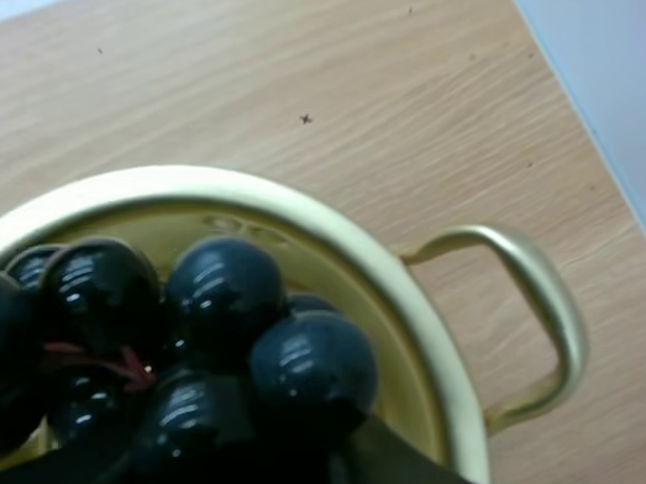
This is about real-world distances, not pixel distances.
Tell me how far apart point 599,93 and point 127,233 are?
19.8 cm

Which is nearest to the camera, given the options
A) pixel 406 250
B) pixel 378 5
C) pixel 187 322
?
pixel 187 322

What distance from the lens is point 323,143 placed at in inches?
8.41

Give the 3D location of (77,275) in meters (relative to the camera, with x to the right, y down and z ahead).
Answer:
(-0.046, 0.006, 0.089)

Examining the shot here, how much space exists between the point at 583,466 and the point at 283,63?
0.700 ft

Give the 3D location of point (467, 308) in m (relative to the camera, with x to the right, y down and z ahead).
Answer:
(0.060, 0.028, 0.200)

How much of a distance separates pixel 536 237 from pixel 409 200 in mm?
58

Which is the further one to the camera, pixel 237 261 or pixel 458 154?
pixel 458 154

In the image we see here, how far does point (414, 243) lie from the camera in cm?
20.6

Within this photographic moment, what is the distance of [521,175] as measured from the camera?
8.42 inches

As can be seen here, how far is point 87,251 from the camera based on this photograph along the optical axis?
0.301ft

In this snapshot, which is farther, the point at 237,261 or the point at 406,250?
the point at 406,250

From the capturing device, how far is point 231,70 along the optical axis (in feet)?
0.719

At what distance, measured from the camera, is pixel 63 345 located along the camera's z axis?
0.092 meters

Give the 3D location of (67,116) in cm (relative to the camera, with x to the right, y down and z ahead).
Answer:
(-11.3, -5.6, 21.1)

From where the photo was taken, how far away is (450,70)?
0.224 meters

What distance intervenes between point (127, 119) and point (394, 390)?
0.543ft

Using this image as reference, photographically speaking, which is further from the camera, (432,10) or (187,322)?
(432,10)

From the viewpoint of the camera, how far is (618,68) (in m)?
0.194

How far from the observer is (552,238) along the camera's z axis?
208mm

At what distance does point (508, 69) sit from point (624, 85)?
0.163ft

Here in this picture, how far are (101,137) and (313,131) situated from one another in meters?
0.093

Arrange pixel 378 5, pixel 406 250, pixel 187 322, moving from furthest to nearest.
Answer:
pixel 378 5 > pixel 406 250 > pixel 187 322
